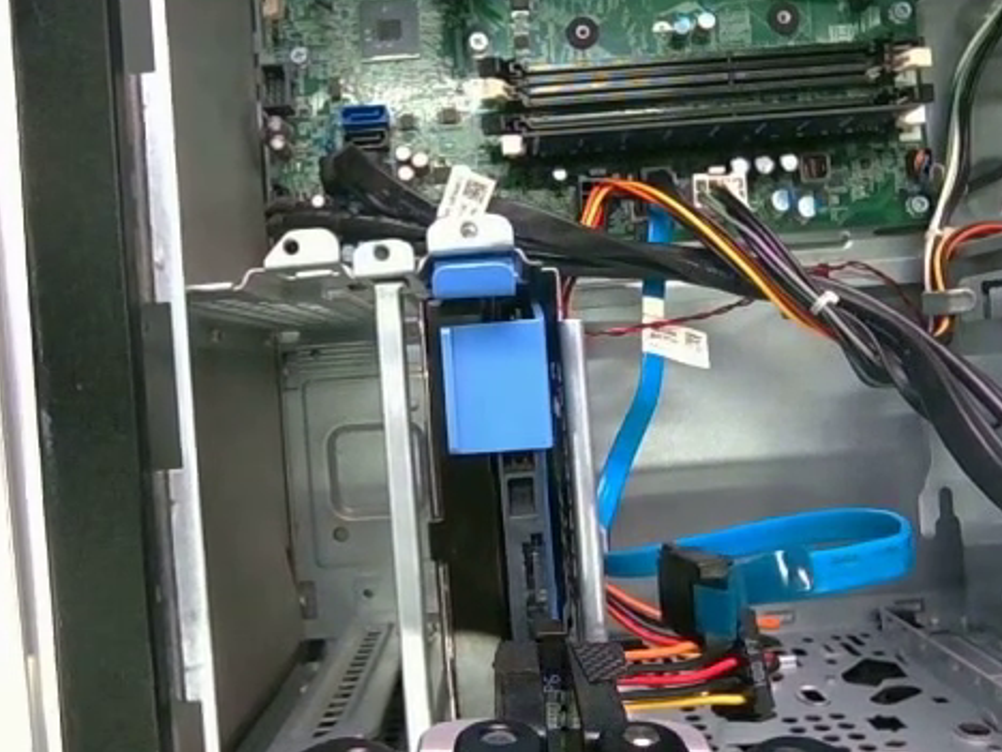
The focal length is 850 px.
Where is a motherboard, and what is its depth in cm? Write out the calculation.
Location: (544, 11)
Opposite edges: (260, 31), (917, 31)
Apparent size = 917 - 260 = 657 px
Physical size ≈ 24.5 cm
Depth = focal length · physical size / apparent size = 850 · 24.5 / 657 = 31.7 cm
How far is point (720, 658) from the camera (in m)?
0.180
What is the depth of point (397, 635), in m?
0.304
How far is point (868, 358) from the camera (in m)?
0.254
